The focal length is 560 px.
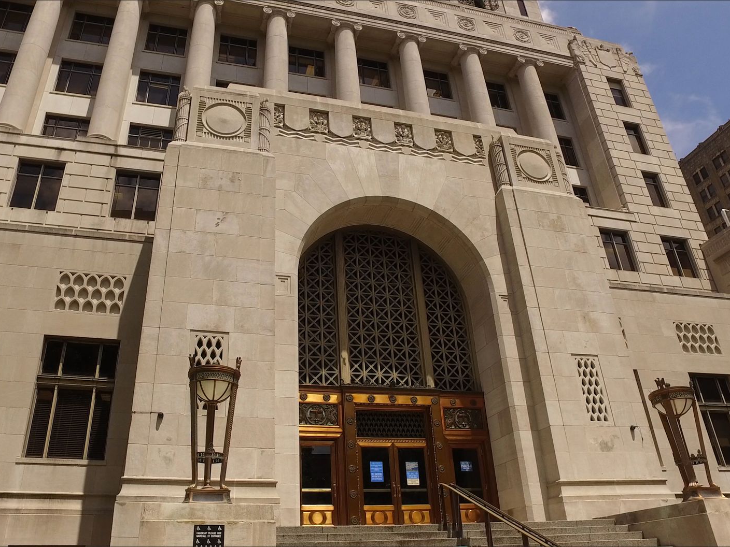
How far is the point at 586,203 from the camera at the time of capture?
101ft

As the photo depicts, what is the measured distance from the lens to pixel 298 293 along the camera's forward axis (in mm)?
15973

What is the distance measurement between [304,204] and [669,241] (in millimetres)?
21508

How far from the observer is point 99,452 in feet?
43.3

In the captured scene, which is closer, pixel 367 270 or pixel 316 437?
pixel 316 437

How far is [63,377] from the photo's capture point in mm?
13593

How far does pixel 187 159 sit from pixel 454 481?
35.4 ft

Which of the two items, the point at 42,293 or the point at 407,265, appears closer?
the point at 42,293

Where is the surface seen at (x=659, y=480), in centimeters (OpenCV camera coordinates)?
(706, 500, 1403)

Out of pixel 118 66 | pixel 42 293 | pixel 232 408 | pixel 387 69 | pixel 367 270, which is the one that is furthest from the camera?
pixel 387 69

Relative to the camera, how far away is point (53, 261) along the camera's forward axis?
14.7 m

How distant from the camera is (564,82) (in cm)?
3484

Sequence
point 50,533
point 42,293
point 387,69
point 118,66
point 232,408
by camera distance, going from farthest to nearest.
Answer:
point 387,69 > point 118,66 > point 42,293 > point 50,533 > point 232,408

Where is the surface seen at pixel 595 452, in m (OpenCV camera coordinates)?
(5.51, 4.29, 13.87)

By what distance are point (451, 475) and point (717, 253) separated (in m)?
22.3

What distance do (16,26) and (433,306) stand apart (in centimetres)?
2490

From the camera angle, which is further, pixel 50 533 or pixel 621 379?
pixel 621 379

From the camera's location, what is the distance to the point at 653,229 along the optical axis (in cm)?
2828

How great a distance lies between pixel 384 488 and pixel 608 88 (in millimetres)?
28224

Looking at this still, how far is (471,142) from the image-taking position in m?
18.1

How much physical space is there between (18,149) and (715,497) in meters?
22.9

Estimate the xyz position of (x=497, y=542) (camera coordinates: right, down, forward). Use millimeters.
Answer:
(2529, 5172, 11013)

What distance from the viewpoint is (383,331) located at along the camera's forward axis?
16.1 meters
